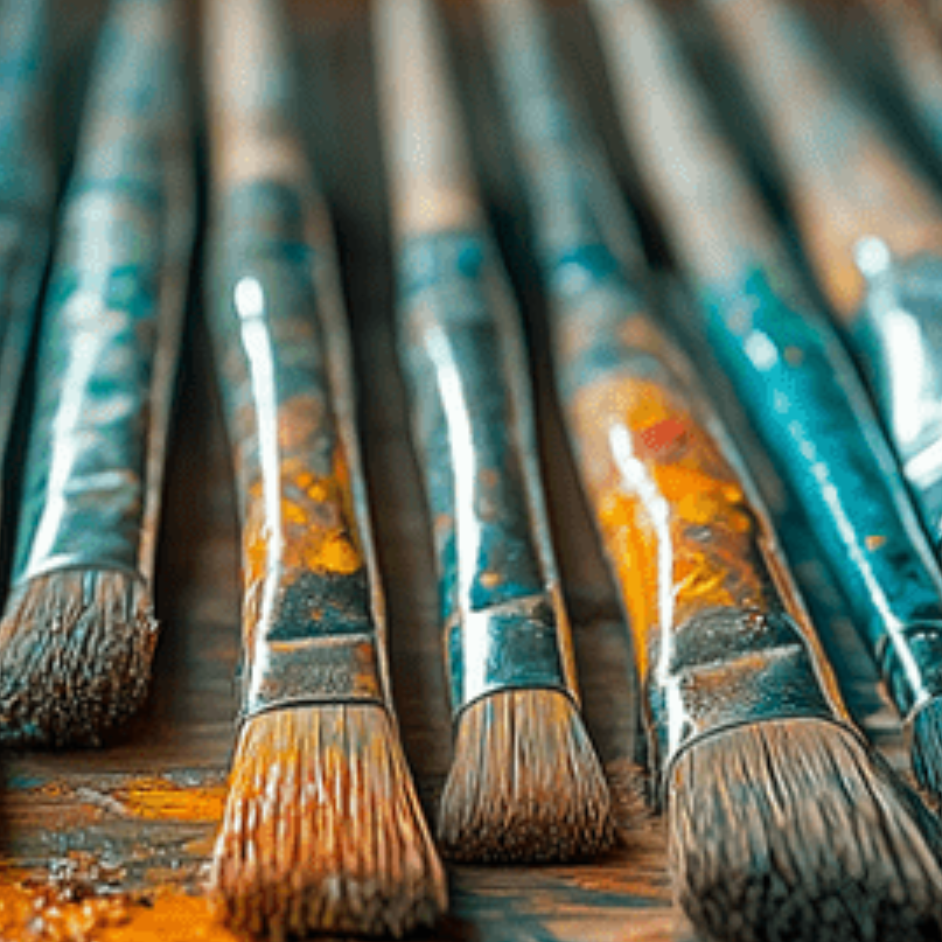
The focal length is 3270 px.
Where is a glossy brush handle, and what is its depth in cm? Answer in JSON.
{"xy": [779, 348], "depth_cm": 33.1}
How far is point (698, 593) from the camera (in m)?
0.287
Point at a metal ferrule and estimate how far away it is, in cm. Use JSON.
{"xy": [478, 467], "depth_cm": 31.1}
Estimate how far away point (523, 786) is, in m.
0.273
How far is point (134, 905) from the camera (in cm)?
26.6
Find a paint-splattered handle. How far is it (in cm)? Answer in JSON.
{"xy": [117, 285], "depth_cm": 34.2}
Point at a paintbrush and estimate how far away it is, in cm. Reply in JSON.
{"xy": [299, 492], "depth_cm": 30.4}
